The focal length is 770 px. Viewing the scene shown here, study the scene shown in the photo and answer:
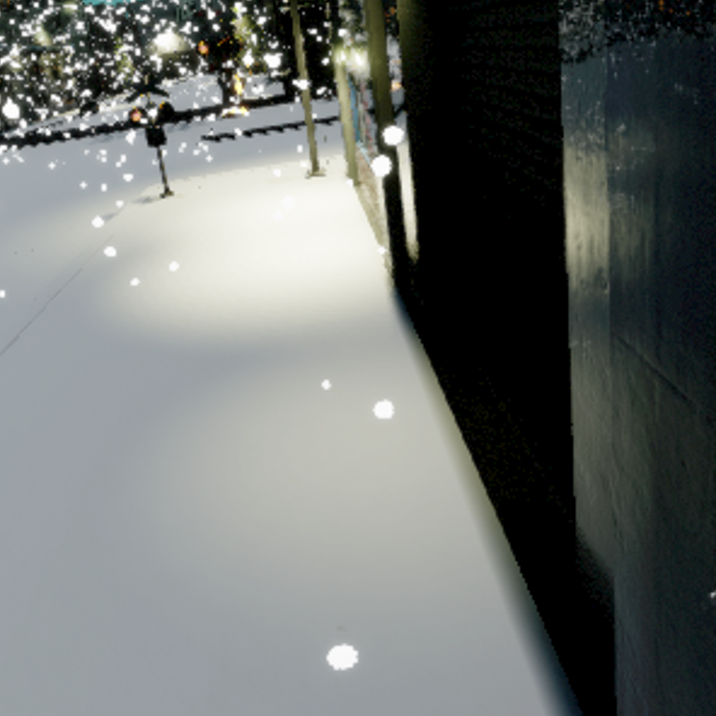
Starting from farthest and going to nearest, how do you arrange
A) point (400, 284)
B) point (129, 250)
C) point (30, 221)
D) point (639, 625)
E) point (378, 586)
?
point (30, 221), point (129, 250), point (400, 284), point (378, 586), point (639, 625)

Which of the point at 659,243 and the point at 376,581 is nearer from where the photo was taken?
the point at 659,243

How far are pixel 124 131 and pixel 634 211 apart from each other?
4286 centimetres

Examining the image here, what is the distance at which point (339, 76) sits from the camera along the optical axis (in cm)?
1627

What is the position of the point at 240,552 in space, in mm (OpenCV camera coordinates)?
(-794, 1258, 5112)

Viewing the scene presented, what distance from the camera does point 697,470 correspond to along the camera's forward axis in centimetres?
206

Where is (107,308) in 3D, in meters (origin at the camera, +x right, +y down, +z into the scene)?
(-3.54, -0.72, 10.49)

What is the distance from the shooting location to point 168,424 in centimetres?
695

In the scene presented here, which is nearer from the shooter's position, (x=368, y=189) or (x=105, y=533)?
(x=105, y=533)

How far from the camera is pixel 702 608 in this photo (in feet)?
7.15

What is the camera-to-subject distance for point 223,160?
998 inches

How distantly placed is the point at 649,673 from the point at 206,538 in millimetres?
3275

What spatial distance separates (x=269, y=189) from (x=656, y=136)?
1619 centimetres

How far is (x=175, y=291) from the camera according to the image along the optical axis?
1085cm

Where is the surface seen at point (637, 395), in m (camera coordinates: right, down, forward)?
(0.80, 0.10, 2.38)

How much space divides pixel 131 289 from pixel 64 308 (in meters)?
1.04

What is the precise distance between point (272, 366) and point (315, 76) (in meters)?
40.2

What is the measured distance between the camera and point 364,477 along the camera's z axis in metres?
5.81

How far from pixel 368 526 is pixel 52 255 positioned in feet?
40.5

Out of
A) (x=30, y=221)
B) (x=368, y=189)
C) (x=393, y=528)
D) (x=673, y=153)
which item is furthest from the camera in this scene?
(x=30, y=221)

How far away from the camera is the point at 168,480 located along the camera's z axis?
6032mm

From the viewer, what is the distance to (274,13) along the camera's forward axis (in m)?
46.5
